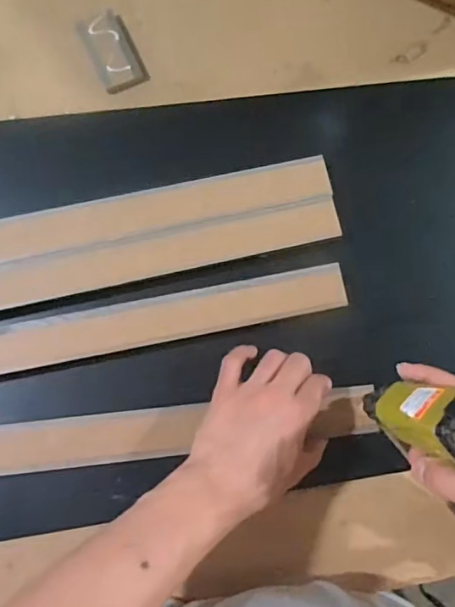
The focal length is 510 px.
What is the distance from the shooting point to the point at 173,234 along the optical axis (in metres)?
0.48

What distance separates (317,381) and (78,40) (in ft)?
1.35

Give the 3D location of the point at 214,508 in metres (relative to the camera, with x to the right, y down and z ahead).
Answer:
(-0.007, 0.136, 0.354)

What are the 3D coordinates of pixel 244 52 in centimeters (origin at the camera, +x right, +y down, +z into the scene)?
(1.9, -25.7, 51.2)

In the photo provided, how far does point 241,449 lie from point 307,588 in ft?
0.43

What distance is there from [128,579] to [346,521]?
0.725ft

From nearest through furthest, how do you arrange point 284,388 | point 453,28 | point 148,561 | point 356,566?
1. point 148,561
2. point 284,388
3. point 356,566
4. point 453,28

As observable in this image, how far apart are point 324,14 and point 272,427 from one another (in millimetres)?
418

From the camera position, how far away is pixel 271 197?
1.588 ft

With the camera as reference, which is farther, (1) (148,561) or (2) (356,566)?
(2) (356,566)

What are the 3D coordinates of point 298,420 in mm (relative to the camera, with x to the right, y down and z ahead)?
(55, 87, 389)

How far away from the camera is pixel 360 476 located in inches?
18.24

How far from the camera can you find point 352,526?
462 millimetres

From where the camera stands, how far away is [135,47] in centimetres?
51.4

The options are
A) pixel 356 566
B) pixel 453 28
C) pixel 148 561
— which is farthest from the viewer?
pixel 453 28

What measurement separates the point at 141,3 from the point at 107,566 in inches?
19.75

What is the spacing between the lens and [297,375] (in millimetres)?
416

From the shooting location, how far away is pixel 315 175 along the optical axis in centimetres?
47.5

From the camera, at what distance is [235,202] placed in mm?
483

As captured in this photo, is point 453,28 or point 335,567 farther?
point 453,28

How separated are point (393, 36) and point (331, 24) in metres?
0.07

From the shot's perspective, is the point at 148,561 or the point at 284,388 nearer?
the point at 148,561

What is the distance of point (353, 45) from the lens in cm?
51.1
